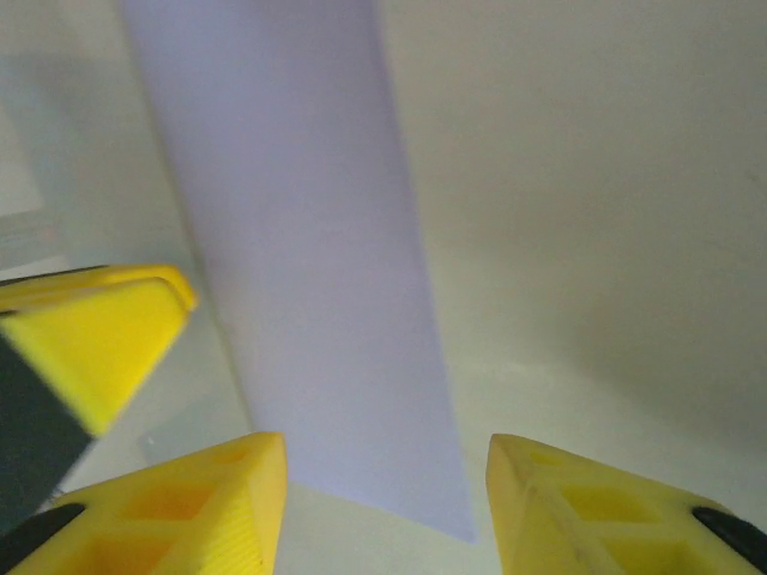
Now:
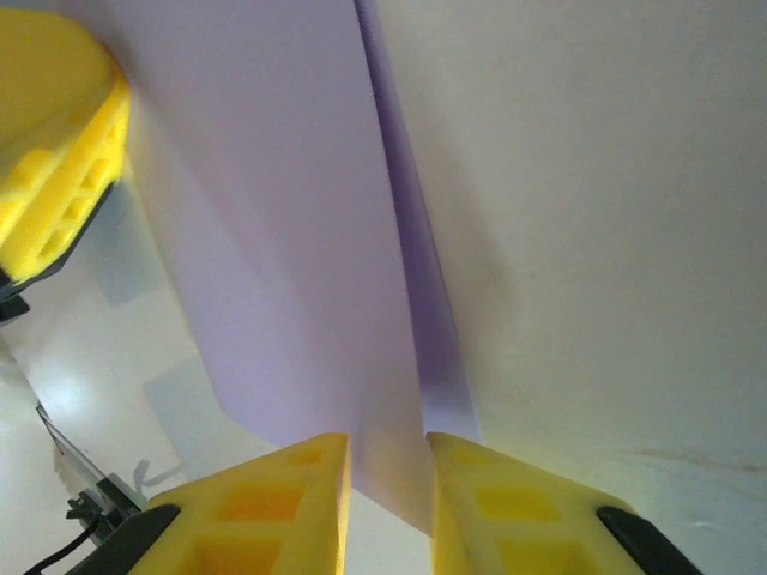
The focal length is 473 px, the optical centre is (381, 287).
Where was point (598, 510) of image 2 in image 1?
on the gripper
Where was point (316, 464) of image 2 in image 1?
on the gripper
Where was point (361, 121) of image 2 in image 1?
[408, 317]
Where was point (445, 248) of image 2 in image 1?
[459, 394]
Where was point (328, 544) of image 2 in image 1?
on the gripper
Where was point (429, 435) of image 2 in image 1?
on the gripper
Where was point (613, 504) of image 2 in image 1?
on the gripper
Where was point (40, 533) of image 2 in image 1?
out of view
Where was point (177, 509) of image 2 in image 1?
on the gripper
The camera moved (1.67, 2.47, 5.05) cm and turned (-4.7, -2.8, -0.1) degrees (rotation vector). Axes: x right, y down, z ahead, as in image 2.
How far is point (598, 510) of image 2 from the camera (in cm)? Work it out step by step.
In image 1: it moves with the camera, so can't triangulate
Depth ≈ 6.3 cm
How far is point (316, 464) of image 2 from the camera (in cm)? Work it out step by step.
In image 1: it moves with the camera, so can't triangulate
Depth ≈ 7.7 cm
